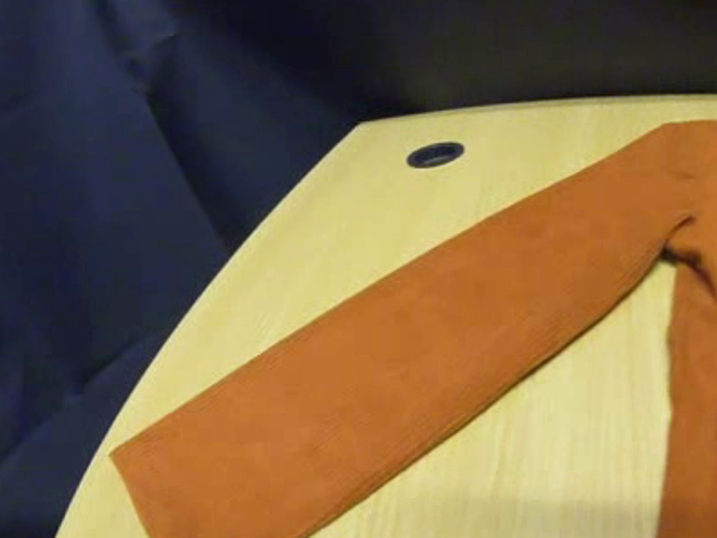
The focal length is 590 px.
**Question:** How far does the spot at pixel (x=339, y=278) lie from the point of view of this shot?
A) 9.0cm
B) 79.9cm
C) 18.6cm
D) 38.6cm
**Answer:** D

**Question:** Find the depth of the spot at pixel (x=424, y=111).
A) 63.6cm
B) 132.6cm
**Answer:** A

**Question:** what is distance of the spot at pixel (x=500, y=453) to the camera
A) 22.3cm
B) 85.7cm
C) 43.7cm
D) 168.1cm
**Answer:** A

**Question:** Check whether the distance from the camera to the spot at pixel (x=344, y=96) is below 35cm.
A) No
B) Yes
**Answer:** A

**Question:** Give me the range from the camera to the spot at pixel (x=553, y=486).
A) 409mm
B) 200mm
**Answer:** B

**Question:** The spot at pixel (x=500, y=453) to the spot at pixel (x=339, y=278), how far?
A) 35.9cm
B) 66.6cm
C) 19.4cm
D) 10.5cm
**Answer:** C

